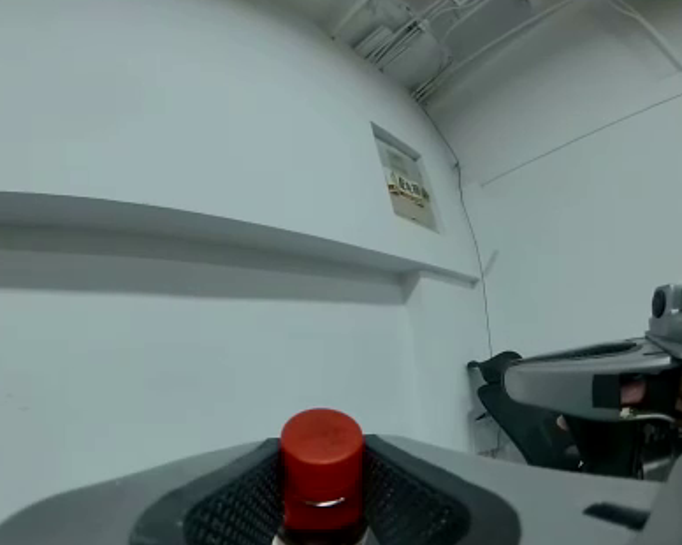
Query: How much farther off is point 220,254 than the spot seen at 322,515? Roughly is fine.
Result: 66 centimeters
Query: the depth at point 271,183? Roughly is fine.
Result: 75 centimeters
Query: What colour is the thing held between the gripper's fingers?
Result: Red
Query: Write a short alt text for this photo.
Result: Gripper holding a cylindrical object near white walls
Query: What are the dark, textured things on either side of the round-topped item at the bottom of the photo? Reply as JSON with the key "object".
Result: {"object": "gripper fingers"}
